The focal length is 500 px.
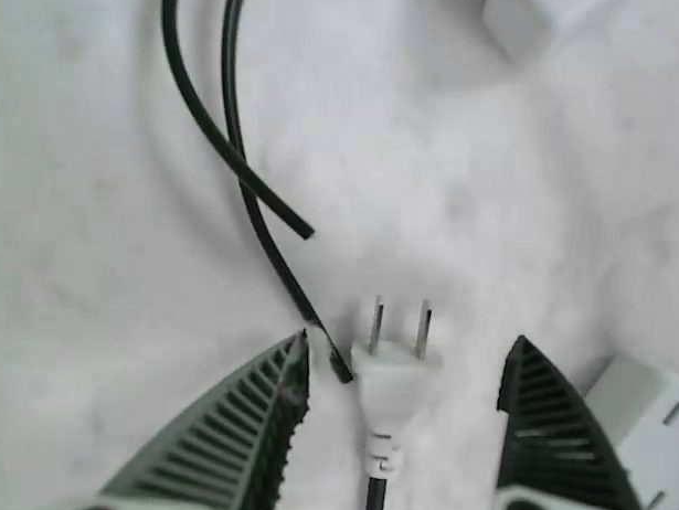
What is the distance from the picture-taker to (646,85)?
5.36 inches

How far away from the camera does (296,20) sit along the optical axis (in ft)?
0.400

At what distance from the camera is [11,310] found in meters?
0.130

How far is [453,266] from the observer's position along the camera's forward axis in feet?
0.460

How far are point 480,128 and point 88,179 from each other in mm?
101

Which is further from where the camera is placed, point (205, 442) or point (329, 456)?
point (329, 456)

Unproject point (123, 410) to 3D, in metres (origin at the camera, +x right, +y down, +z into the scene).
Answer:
(-0.059, 0.043, 0.137)

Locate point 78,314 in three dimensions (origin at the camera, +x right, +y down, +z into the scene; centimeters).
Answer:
(-6.8, 1.5, 13.1)

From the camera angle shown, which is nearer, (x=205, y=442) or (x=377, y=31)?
(x=205, y=442)

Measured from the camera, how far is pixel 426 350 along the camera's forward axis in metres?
0.142

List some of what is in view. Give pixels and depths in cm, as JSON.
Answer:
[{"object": "white two-prong plug", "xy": [390, 383], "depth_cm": 13.7}, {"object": "counter", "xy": [95, 269], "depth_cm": 12.9}]

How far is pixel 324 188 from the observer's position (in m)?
0.131

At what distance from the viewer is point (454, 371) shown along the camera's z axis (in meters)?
0.147

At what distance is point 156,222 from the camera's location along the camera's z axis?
128 mm

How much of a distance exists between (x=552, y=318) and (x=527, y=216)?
0.031m

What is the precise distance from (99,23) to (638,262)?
0.153m

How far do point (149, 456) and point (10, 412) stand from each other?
7.7cm
